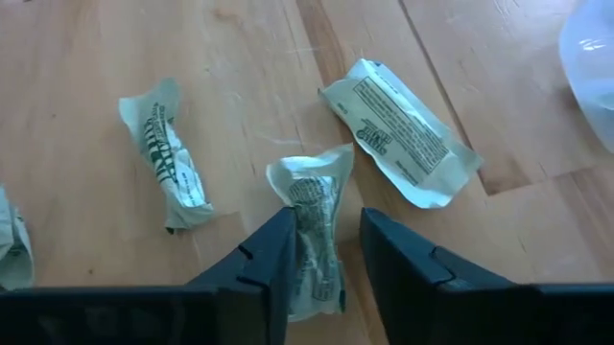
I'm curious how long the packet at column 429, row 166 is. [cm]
5.9
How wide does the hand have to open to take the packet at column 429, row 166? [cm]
2.9
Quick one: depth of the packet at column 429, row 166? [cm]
11.2
